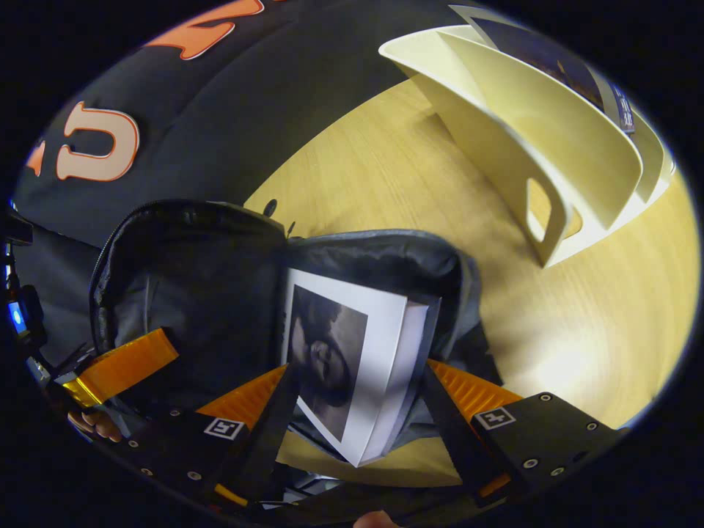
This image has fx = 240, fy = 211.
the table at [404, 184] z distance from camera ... 11.2 inches.
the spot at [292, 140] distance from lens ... 18.2 inches.
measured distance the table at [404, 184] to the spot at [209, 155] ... 17.6 inches.
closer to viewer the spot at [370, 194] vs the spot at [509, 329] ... The spot at [509, 329].
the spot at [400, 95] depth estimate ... 13.4 inches.
